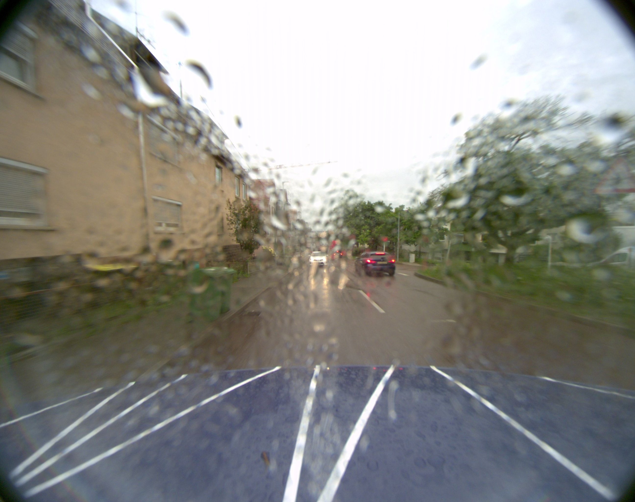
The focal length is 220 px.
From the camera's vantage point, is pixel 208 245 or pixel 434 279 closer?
pixel 434 279

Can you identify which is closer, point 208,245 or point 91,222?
point 91,222

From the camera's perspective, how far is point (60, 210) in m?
5.23

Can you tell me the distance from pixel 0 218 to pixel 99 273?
6.05ft

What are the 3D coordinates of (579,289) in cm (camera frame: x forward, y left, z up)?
(519, -608, -84)

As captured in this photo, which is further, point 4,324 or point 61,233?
point 61,233

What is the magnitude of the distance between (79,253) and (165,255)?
321cm

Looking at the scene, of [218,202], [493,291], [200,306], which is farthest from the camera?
[218,202]

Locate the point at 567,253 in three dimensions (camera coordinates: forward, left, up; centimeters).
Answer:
(2194, -2448, 3)

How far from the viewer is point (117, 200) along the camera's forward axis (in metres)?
6.72

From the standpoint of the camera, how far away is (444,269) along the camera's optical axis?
450 inches

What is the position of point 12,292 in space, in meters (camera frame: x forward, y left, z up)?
(3.04, 4.18, -0.53)

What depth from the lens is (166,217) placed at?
358 inches

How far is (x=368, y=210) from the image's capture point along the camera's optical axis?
45.4 m

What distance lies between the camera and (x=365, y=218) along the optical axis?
45.0 m

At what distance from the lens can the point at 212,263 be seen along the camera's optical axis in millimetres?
12667

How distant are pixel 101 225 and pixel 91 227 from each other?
26 cm

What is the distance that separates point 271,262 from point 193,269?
26.9 ft

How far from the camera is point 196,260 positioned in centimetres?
1110

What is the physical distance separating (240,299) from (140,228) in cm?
425

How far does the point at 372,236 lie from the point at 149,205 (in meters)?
38.4

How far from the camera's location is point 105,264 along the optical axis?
20.7ft

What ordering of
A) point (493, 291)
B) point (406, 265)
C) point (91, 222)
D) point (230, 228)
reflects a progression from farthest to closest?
point (406, 265), point (230, 228), point (493, 291), point (91, 222)
